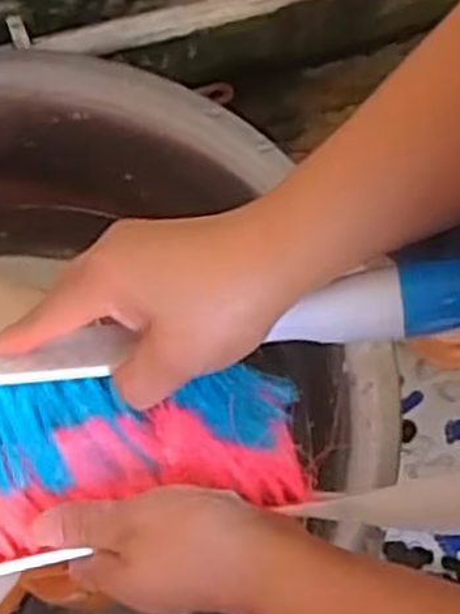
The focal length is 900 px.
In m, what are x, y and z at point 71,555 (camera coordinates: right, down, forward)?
(-0.072, 0.112, 0.396)

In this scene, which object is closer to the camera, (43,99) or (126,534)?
(126,534)

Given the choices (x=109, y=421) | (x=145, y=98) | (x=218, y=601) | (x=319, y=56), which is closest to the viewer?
(x=218, y=601)

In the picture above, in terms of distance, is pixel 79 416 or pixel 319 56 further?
pixel 319 56

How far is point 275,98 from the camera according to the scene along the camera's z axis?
0.915 m

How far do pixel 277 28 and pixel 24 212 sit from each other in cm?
30.4

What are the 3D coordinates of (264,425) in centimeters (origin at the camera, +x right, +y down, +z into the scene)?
(1.6, 5.4, 40.8)

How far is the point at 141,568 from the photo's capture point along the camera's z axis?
1.188ft

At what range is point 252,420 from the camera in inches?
15.98

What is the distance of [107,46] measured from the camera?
0.794 m

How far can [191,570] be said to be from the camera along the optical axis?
0.354 m

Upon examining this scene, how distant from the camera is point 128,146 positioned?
0.724 m

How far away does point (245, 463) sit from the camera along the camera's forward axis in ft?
1.298

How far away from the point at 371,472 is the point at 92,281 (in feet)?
0.796

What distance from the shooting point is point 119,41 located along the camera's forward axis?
31.34 inches

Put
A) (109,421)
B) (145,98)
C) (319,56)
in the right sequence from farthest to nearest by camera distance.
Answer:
(319,56) → (145,98) → (109,421)

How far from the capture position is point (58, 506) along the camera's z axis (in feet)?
1.296

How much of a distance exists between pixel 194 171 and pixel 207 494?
0.388m

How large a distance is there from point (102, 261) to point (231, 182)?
334mm

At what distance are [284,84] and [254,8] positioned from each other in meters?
0.120

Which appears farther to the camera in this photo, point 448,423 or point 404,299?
point 448,423

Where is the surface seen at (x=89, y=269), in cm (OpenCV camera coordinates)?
(-5.7, -1.5, 37.0)

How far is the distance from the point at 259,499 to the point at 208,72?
1.977ft
